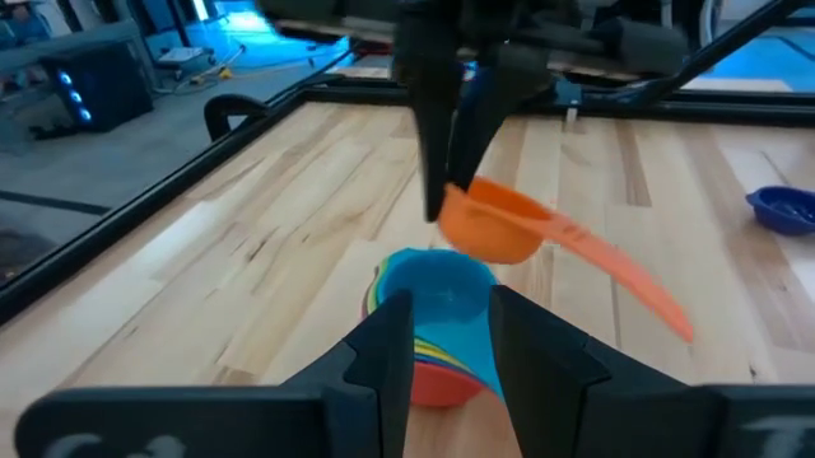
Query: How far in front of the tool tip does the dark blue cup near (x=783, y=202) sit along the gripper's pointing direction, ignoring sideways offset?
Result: 257 mm ahead.
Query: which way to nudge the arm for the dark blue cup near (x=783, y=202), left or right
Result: Confirmed: right.
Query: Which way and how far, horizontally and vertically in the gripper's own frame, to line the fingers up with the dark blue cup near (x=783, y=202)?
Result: You'd move 321 mm right and 43 mm down.
